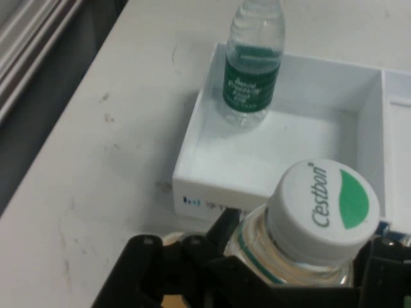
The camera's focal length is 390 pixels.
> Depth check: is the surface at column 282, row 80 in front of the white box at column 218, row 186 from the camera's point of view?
No.
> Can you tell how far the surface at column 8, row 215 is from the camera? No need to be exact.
41 cm.
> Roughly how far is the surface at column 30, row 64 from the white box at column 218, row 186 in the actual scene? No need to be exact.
44 cm.
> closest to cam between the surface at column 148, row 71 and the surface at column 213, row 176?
The surface at column 213, row 176.
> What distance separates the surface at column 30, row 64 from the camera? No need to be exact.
63 cm.
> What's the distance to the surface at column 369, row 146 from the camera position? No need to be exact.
42 cm.
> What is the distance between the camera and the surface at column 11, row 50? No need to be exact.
60 cm.
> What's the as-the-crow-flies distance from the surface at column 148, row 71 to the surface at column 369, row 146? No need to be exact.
30 cm.
